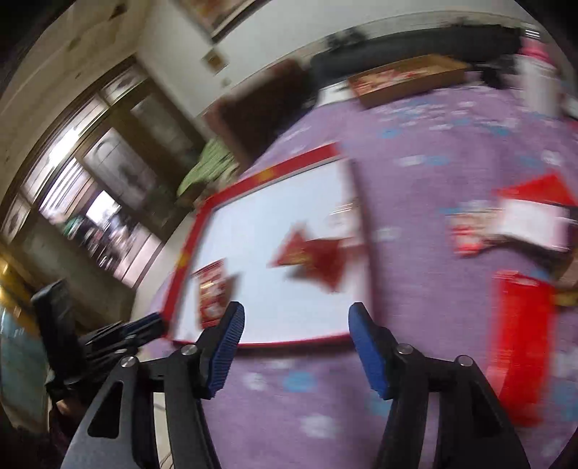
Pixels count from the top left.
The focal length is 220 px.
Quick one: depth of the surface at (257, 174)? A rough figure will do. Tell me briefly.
0.35 meters from the camera.
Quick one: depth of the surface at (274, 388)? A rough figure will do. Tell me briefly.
0.16 meters from the camera.
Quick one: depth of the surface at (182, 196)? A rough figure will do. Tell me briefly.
1.88 meters from the camera.
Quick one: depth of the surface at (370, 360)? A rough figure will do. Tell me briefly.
0.08 meters from the camera.
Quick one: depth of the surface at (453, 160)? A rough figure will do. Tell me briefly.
0.20 meters from the camera.
